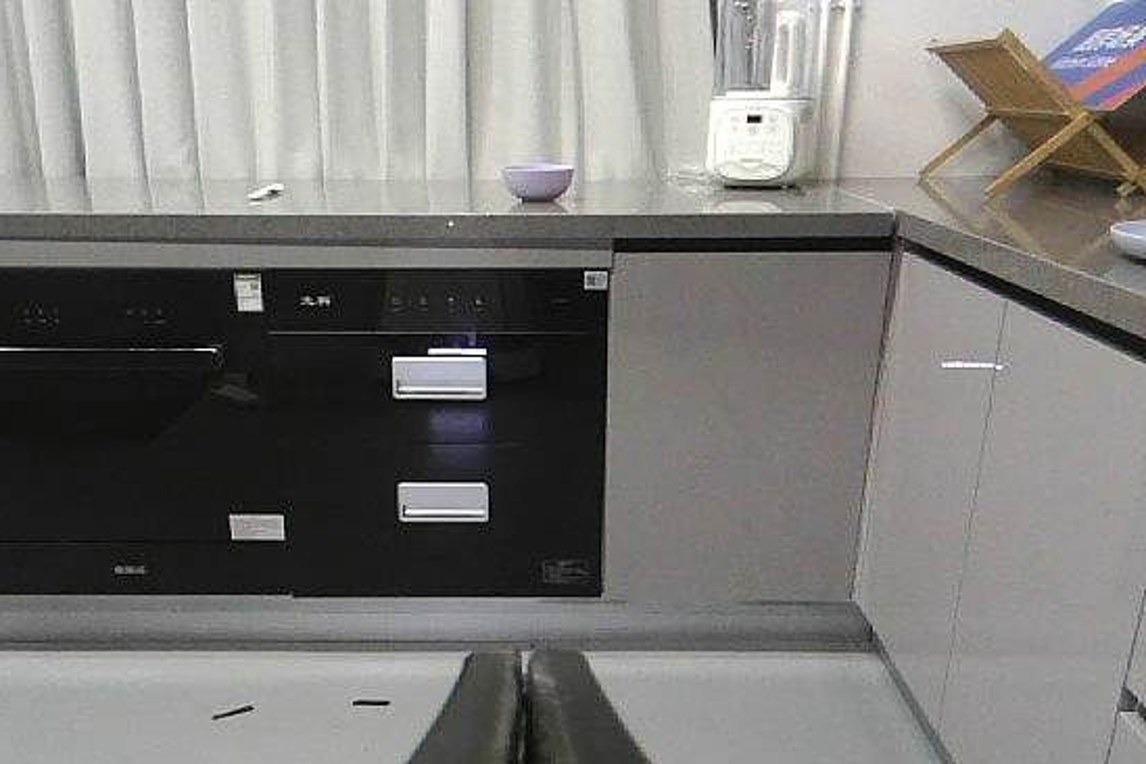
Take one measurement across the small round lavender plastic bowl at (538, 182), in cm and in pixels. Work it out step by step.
Physical size ≈ 11.7 cm
Edges: (504, 182), (570, 182)
Apparent size = 570 - 504 = 66 px
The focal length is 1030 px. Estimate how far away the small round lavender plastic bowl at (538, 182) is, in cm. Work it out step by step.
Depth = focal length × physical size / apparent size = 1030 × 11.7 / 66 = 182.6 cm
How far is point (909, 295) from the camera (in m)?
1.624
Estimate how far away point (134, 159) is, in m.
2.295
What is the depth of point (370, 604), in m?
1.960
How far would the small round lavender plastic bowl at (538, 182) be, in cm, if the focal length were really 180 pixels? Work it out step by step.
Depth = focal length × physical size / apparent size = 180 × 11.7 / 66 = 31.9 cm
